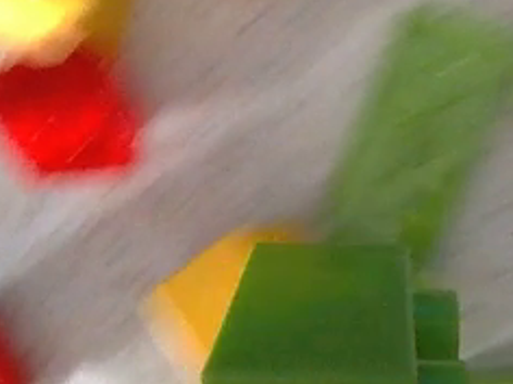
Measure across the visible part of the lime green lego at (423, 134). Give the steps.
Physical size ≈ 3.2 cm
Edge pixels: (361, 108), (477, 158)
Size in the image = √((477 − 361)² + (158 − 108)²) = 126 px
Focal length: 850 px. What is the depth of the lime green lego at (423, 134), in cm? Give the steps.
Distance from the camera = focal length × physical size / size in the image = 850 × 3.2 / 126 = 21.6 cm
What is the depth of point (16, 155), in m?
0.23
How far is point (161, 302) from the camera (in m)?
0.21
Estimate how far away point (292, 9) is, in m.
0.24
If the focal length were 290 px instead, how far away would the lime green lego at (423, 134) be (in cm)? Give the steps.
Distance from the camera = focal length × physical size / size in the image = 290 × 3.2 / 126 = 7.4 cm
